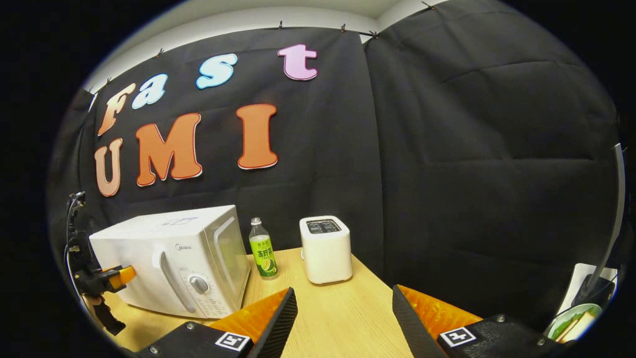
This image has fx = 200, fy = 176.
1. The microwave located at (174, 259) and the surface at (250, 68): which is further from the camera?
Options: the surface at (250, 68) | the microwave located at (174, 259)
the surface at (250, 68)
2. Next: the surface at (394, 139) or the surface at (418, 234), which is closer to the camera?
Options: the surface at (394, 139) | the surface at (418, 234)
the surface at (418, 234)
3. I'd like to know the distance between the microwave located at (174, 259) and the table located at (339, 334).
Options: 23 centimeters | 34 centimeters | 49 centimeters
34 centimeters
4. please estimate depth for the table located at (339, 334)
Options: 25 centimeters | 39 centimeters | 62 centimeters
25 centimeters
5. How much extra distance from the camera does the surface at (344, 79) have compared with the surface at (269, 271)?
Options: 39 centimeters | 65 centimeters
39 centimeters
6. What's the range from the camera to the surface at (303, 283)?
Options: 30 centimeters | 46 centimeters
46 centimeters
